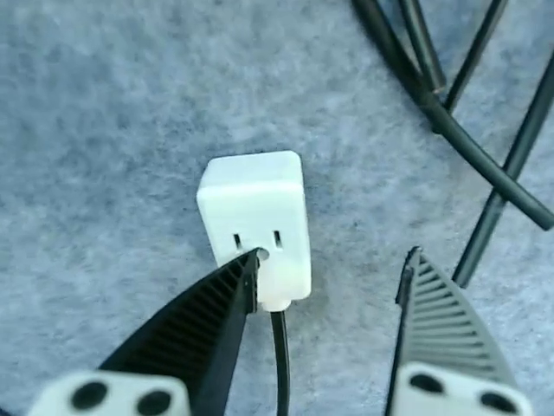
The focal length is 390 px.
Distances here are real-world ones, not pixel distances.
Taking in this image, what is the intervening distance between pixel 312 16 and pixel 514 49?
6.5 centimetres

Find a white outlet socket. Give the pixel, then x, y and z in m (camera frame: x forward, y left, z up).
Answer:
(254, 224), at (0.130, 0.007, -0.005)

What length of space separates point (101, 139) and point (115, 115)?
1.0 centimetres

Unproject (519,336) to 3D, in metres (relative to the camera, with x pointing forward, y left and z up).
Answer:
(0.207, -0.128, -0.067)

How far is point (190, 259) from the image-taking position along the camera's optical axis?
167 mm

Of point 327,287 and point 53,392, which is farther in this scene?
point 327,287

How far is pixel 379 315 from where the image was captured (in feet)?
0.644

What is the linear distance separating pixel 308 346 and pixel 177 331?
125mm

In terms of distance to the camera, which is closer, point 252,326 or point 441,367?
point 441,367

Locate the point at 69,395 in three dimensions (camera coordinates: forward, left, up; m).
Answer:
(0.071, 0.038, -0.034)

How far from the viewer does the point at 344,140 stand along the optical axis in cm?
14.0

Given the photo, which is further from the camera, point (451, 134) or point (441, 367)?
point (451, 134)

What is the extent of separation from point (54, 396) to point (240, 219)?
0.234 feet

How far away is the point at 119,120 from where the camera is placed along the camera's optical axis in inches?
5.14

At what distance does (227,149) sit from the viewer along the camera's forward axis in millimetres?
139

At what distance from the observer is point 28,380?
20.7cm

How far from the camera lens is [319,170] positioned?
146 millimetres

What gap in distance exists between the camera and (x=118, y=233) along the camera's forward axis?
15.6 centimetres
